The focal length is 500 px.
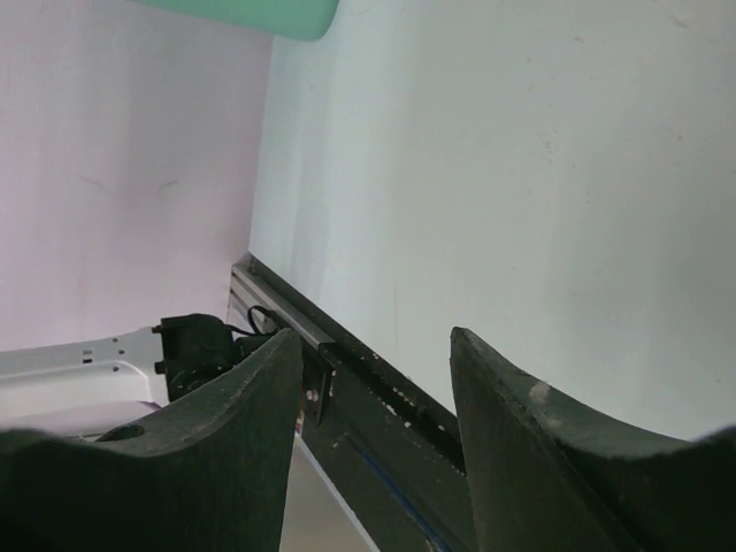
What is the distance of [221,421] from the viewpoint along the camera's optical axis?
0.077 m

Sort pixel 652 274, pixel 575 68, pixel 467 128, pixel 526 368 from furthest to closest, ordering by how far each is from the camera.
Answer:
pixel 467 128
pixel 526 368
pixel 575 68
pixel 652 274

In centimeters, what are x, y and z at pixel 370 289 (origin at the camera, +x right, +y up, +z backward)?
(0.3, -1.2, -44.9)

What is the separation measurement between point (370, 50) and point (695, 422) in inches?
15.64

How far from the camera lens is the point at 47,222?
706 mm

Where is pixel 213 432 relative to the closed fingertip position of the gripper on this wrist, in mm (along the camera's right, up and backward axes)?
(-25, -5, 78)

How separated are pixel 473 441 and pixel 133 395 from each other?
0.450m

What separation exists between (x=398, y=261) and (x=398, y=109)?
0.129 metres

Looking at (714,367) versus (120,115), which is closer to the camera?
(714,367)

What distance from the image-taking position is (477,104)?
13.07 inches

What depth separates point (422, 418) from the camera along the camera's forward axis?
0.386 meters

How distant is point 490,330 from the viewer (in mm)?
316

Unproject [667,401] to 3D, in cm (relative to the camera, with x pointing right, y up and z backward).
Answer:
(13.4, -5.6, -21.7)

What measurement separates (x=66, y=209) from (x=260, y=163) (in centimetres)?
28.3

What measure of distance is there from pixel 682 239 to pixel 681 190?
0.022 metres

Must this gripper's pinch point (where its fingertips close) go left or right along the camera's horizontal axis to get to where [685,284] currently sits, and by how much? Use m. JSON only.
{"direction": "right", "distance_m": 0.136}

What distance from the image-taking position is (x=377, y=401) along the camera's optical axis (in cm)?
43.1

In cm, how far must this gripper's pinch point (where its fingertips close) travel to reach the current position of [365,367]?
32.0

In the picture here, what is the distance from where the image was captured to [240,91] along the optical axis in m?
0.787

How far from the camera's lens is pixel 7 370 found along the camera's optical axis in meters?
0.442

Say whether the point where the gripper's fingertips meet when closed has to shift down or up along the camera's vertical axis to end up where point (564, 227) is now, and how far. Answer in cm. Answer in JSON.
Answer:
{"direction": "up", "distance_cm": 4.5}

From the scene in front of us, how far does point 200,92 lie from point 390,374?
56.8 centimetres

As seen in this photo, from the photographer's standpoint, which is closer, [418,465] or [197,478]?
[197,478]

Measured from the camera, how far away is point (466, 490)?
0.327m

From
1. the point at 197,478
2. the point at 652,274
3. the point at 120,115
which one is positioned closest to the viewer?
the point at 197,478

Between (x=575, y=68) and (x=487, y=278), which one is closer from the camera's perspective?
(x=575, y=68)

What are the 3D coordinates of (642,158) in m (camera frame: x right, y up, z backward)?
(0.130, 0.056, -0.230)
